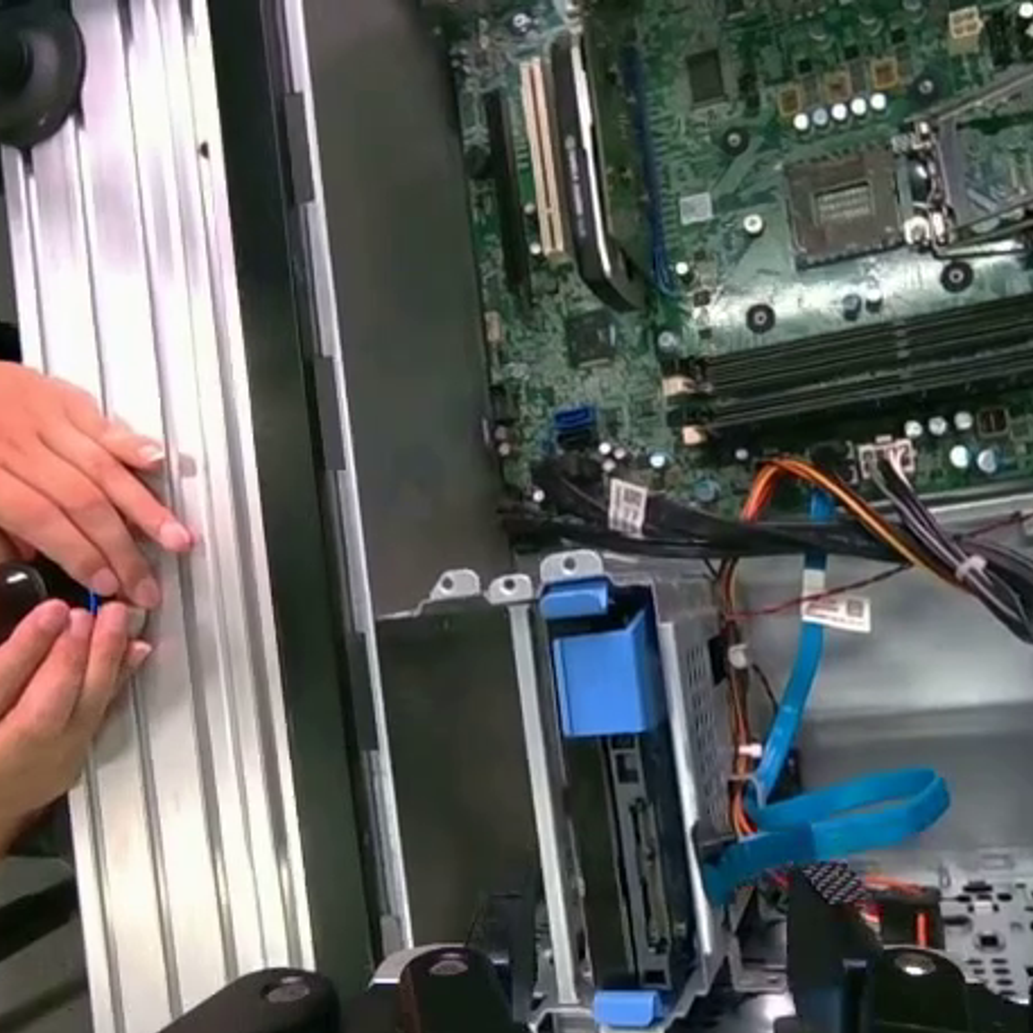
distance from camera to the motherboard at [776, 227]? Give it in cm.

Approx. 36.2 cm

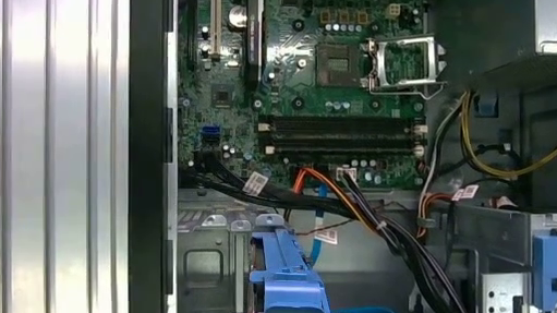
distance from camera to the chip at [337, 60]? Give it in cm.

Approx. 41.7 cm

